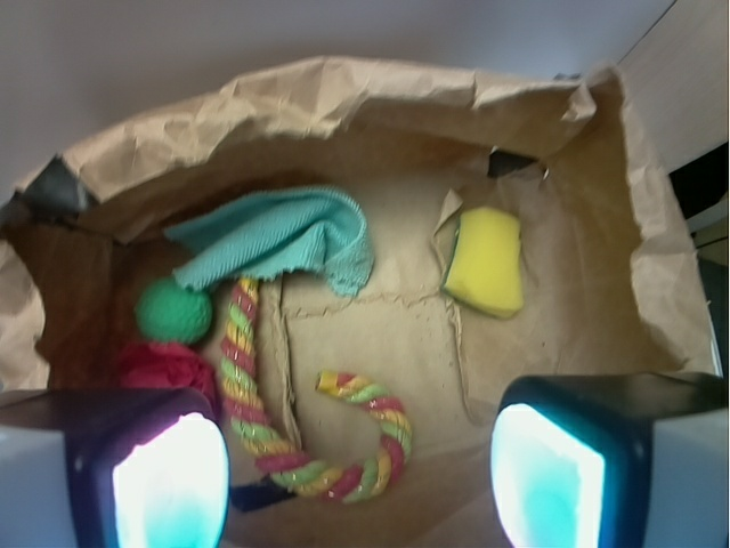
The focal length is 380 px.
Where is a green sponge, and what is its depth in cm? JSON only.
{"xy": [487, 260], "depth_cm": 21.1}
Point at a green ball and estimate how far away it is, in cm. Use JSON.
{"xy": [175, 312], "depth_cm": 20.0}
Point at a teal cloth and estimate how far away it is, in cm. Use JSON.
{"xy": [286, 239], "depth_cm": 21.9}
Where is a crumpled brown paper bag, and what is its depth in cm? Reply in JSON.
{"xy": [343, 96], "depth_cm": 14.3}
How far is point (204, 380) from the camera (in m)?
0.207
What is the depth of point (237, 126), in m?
0.137
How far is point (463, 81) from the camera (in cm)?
13.2
